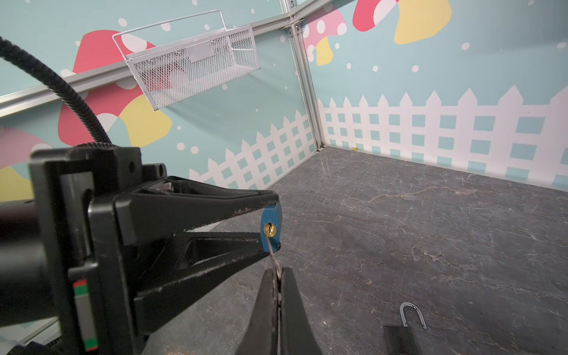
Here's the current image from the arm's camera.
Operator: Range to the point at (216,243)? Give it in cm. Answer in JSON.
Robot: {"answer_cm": 13.9}
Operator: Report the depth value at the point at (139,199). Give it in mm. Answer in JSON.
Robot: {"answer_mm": 85}
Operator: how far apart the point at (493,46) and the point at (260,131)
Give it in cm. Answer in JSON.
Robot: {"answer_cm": 55.8}
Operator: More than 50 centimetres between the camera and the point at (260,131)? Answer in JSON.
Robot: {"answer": true}
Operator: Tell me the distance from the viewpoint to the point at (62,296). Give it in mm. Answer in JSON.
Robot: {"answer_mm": 79}
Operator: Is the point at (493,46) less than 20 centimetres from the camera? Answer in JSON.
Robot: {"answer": false}
